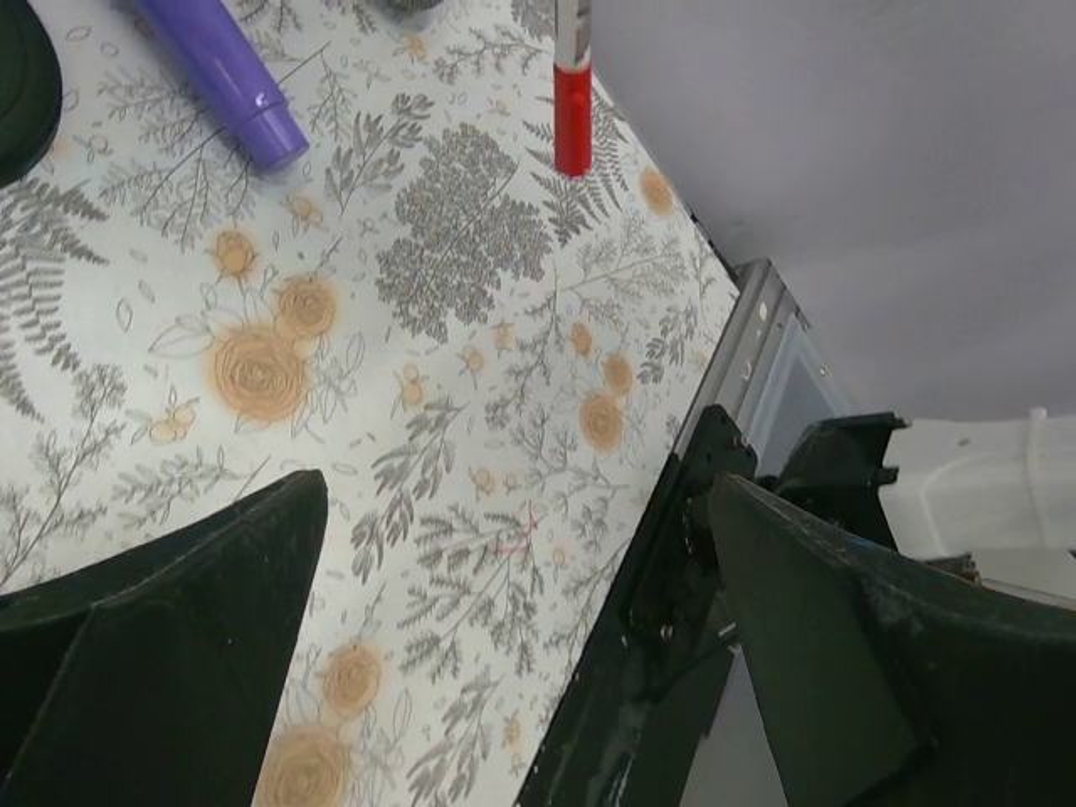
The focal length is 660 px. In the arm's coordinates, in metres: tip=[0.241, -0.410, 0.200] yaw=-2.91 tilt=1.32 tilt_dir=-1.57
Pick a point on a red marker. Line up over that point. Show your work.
Red marker: at (577, 138)
Spot straight below the gripper: (244, 560)
Error right in the image ~ 0.022 m
Error up in the image ~ 0.113 m
Image right, in the arm's axes = (cos(yaw), sin(yaw)) = (cos(-2.91), sin(-2.91)) = (-0.973, -0.230)
Image up, in the arm's axes = (-sin(yaw), cos(yaw)) = (0.230, -0.973)
Move = error right * image right + error up * image up = 0.022 * (-0.973, -0.230) + 0.113 * (0.230, -0.973) = (0.005, -0.115) m
Target = tip + move = (0.241, -0.410) + (0.005, -0.115) = (0.246, -0.525) m
Length of the move = sqrt(0.005**2 + (-0.115)**2) = 0.115 m
Already lined up (within 0.02 m)? 0.115 >= 0.02, so no
